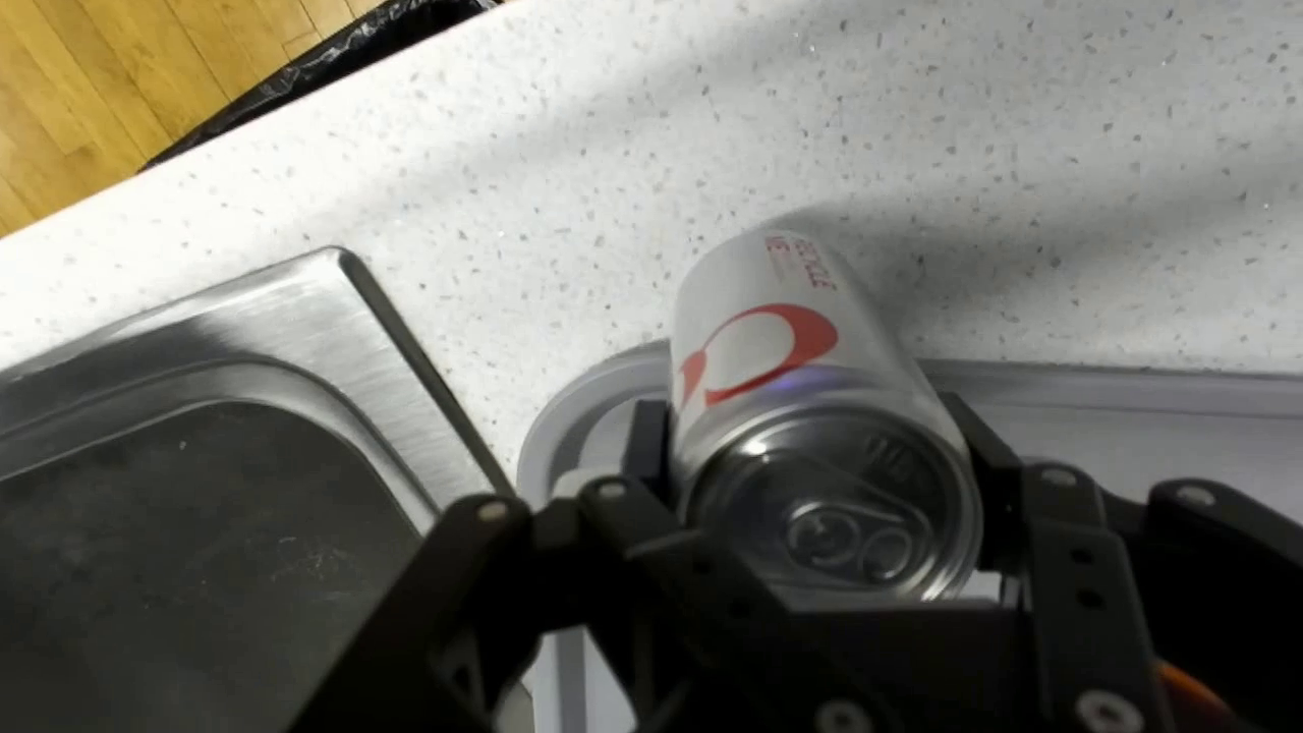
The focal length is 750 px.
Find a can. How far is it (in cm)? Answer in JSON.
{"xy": [820, 466], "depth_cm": 13.1}
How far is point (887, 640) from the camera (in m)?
0.092
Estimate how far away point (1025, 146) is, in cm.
21.7
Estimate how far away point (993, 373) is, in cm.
24.9
